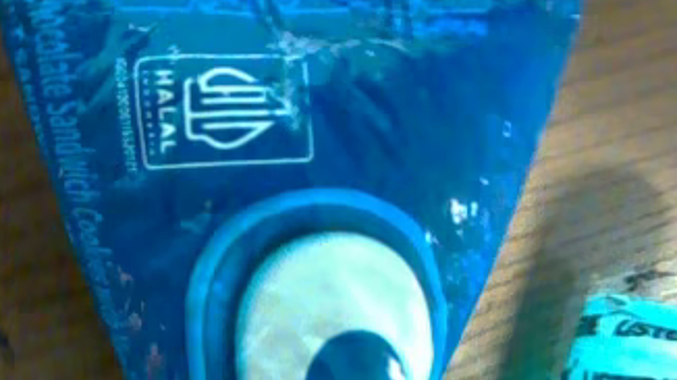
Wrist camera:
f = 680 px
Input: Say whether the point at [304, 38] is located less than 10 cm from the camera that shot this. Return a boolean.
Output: True
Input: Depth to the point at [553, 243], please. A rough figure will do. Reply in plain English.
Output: The distance between the lens and the point at [553, 243] is 12 cm.
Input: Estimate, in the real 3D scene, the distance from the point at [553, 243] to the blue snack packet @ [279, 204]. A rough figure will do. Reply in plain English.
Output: The estimated distance from the blue snack packet @ [279, 204] to the point at [553, 243] is 7 cm.
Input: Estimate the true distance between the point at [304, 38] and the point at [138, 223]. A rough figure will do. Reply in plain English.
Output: The point at [138, 223] lies at a distance from the point at [304, 38] of about 2 cm.
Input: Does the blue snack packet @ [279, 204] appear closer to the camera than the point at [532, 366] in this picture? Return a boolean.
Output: True
